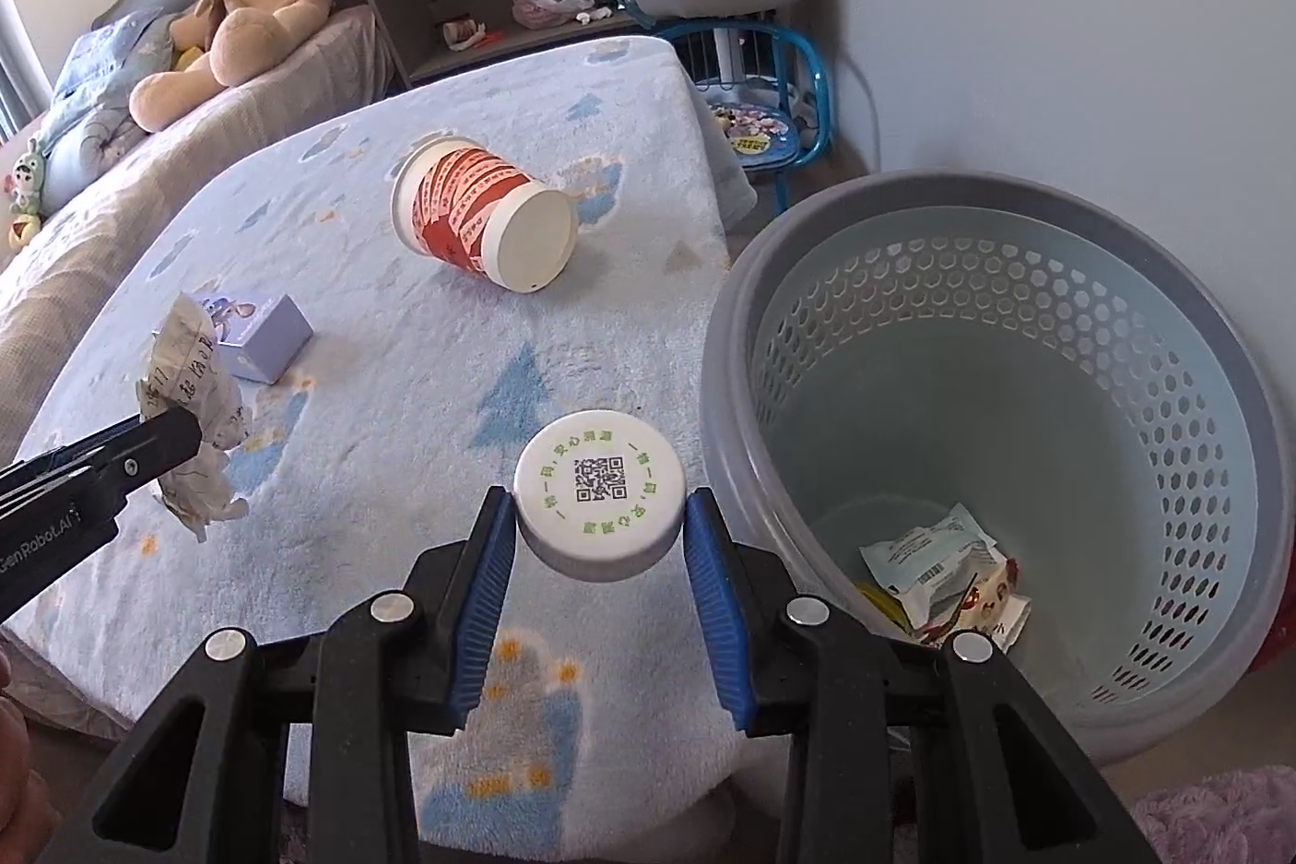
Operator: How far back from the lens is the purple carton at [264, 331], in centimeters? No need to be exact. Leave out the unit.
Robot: 28
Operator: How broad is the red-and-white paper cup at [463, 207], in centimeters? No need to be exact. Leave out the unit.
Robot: 6
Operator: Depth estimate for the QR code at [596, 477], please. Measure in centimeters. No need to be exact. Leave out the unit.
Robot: 12
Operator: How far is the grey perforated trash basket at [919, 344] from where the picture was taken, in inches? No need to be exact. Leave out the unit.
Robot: 11
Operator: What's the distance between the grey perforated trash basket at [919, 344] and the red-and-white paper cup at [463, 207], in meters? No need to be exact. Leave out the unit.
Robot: 0.26
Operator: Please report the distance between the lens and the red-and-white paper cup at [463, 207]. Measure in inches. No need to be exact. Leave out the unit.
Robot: 10
